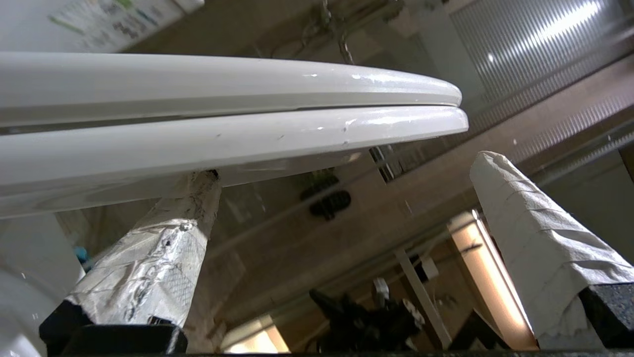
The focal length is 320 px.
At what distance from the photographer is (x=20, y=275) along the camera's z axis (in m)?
0.378

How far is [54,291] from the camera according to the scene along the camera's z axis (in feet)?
1.329

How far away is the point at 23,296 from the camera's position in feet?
1.266

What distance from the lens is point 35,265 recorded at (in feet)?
1.291
